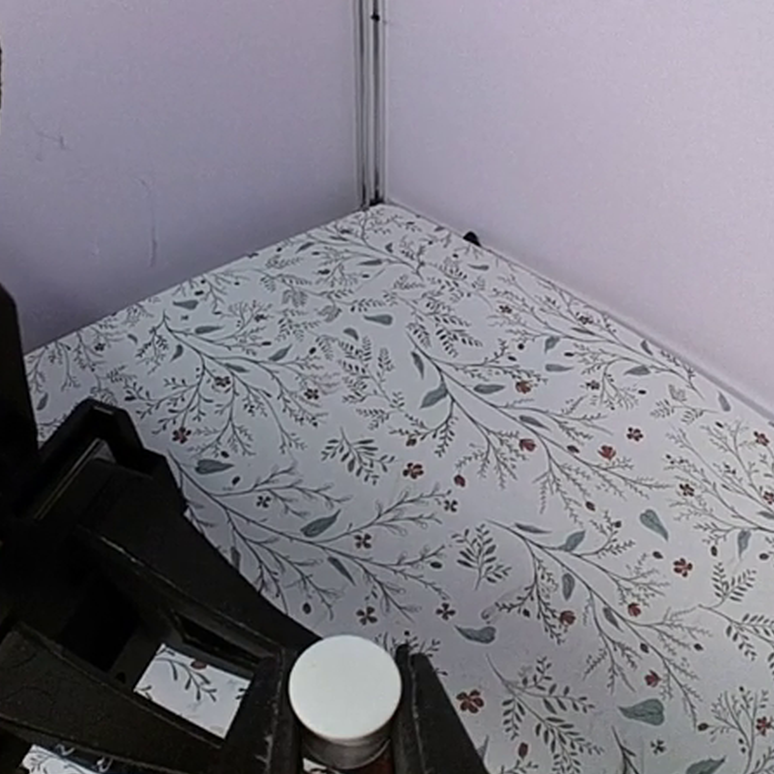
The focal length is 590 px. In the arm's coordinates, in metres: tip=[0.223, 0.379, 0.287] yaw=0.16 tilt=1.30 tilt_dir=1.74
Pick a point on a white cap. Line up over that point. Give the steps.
White cap: at (344, 682)
Where the gripper would land: (345, 678)
Offset right in the image ≈ 0.001 m
Offset up in the image ≈ -0.008 m
Image right, in the arm's axes = (cos(yaw), sin(yaw)) = (cos(0.16), sin(0.16)) = (0.987, 0.159)
Image up, in the arm's axes = (-sin(yaw), cos(yaw)) = (-0.159, 0.987)
Move = offset right × image right + offset up × image up = 0.001 × (0.987, 0.159) + (-0.008) × (-0.159, 0.987) = (0.002, -0.008) m
Goal = tip + move = (0.223, 0.379) + (0.002, -0.008) = (0.225, 0.371) m
Distance to move = √(0.002² + (-0.008)²) = 0.008 m
Already lined up (within 0.02 m)? 0.008 < 0.02, so yes
